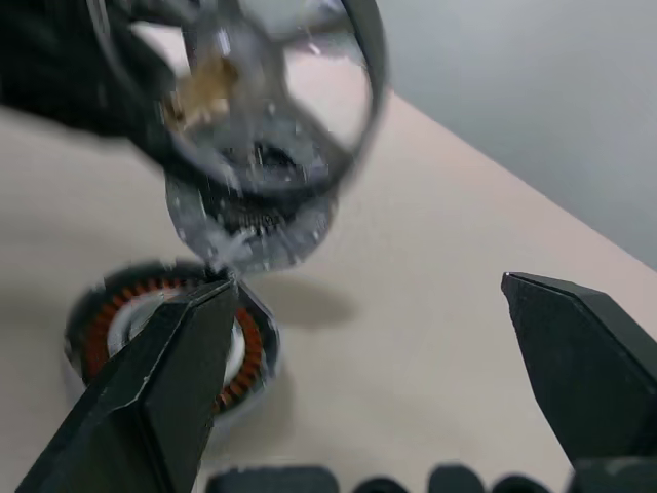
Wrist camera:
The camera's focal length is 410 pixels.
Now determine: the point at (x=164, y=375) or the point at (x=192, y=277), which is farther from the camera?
The point at (x=192, y=277).
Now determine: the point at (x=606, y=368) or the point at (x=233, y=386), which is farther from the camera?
The point at (x=233, y=386).
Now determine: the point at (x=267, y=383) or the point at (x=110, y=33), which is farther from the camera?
The point at (x=267, y=383).
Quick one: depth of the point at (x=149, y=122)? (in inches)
4.1 inches.
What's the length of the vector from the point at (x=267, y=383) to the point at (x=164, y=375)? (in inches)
4.6 inches.
